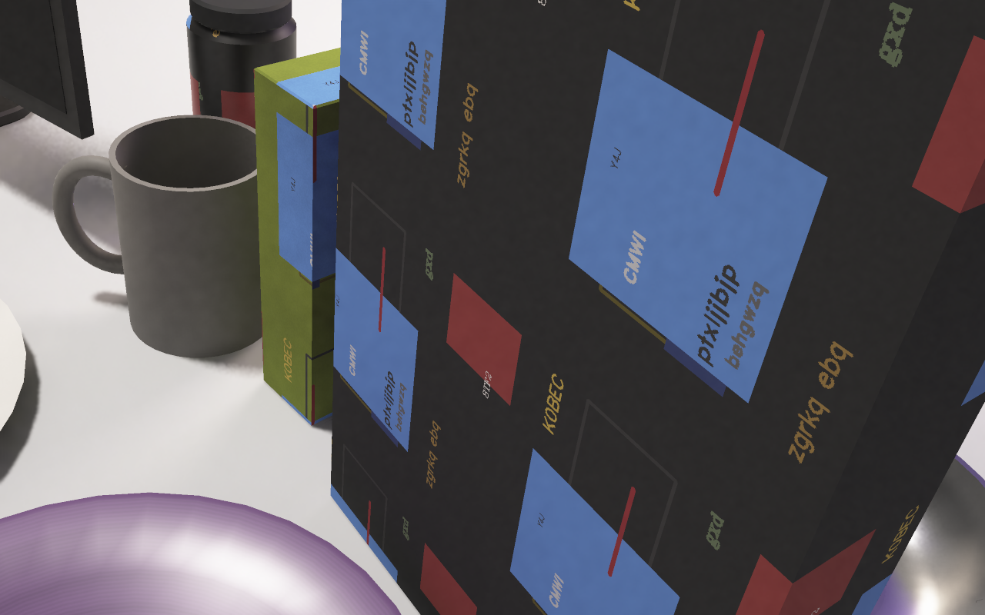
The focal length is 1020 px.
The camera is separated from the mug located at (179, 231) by 0.469 meters.
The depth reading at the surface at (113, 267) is 0.527 meters.
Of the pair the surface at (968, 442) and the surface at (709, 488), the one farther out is the surface at (968, 442).
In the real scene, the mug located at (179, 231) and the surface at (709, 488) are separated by 0.310 meters, point to point.
